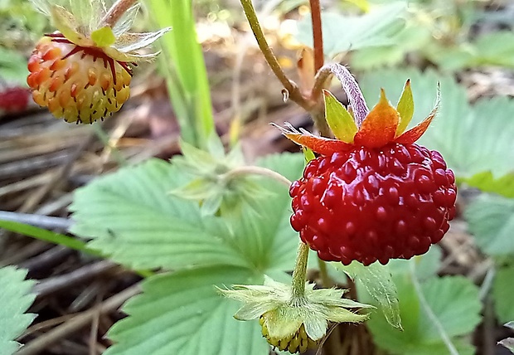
what length is the calyx of berry at (x=364, y=119)
0.5 inches
Sanity check: how long is the green bract at (x=293, y=308) really?
0.5 inches
How wide does the ripe red strawberry at (x=371, y=187) measure?
a: 0.6 inches
b: 1.2 inches
a
